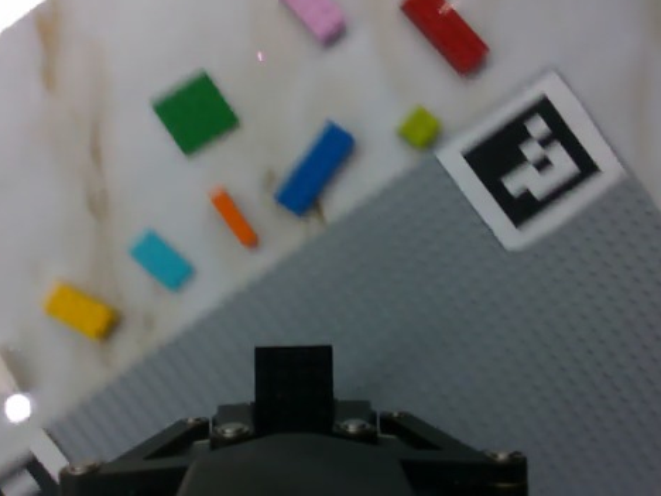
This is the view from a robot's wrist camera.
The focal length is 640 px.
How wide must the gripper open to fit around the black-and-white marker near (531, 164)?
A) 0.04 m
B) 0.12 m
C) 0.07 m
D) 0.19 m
C) 0.07 m
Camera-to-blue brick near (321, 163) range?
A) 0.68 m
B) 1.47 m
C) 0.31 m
C) 0.31 m
